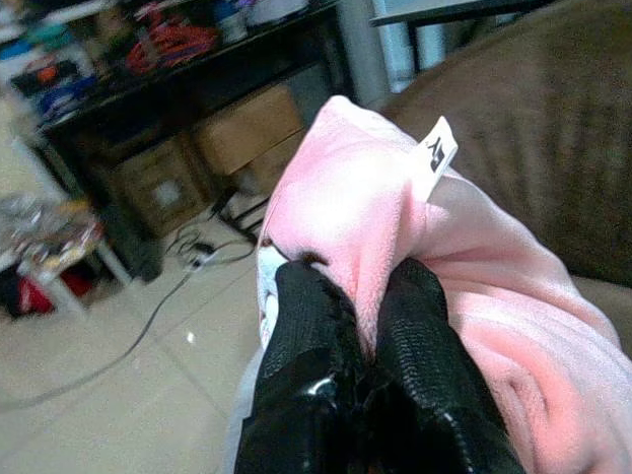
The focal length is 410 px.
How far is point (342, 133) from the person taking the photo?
0.133 m

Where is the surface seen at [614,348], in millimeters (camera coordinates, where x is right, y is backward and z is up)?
(74, -101, -28)

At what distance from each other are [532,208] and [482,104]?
171mm

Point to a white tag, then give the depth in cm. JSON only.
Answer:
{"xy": [435, 153], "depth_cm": 9.8}

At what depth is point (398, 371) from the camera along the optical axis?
0.062m

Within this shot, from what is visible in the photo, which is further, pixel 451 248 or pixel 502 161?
pixel 502 161

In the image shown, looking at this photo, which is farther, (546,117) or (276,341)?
(546,117)

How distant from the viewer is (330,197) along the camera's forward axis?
0.291 ft

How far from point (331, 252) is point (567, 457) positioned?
53 millimetres

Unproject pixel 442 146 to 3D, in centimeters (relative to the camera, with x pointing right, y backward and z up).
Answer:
(3.1, -10.0, 2.2)

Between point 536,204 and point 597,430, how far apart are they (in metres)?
0.602

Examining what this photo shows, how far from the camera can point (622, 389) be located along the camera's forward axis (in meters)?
0.080

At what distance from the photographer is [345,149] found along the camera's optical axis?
0.108m

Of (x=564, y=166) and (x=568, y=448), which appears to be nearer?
(x=568, y=448)

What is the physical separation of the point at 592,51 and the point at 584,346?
1.976 ft

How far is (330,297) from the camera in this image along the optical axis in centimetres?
7.3

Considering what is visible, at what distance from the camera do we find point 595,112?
53.1cm

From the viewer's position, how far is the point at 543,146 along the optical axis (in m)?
0.574
